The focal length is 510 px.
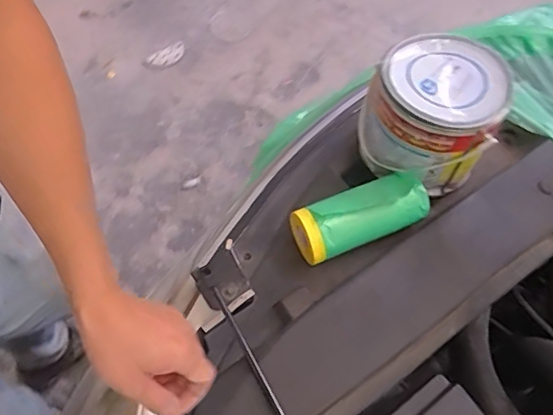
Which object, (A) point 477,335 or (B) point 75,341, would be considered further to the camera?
(B) point 75,341

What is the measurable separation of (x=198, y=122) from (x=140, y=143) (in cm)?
18.4

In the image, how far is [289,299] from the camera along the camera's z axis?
2.009 ft

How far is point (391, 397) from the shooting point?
0.77 metres

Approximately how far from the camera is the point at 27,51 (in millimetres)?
338

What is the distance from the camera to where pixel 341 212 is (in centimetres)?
61.5

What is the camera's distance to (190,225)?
1.39 metres

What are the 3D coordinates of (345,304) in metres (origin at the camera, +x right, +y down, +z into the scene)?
(0.081, 0.114, 0.633)

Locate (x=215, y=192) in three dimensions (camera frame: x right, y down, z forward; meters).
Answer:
(-0.173, -0.046, 1.436)

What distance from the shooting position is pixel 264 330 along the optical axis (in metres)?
0.63

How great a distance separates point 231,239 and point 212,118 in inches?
37.12

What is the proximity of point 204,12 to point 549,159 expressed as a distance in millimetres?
1278

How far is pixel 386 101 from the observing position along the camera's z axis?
2.005ft

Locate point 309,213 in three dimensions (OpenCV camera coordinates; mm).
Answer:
(38, 5, 615)

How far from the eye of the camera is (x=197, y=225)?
139.0 cm

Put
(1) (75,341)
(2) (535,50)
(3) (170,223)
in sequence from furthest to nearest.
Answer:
(3) (170,223) → (1) (75,341) → (2) (535,50)

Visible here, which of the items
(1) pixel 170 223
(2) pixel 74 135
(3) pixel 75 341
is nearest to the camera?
(2) pixel 74 135

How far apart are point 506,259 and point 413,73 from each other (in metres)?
0.26

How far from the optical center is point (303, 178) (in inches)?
28.99

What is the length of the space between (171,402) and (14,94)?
29.6 centimetres

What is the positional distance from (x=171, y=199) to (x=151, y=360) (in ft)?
3.32

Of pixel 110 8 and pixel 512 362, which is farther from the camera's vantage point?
pixel 110 8

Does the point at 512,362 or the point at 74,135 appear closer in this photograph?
the point at 74,135
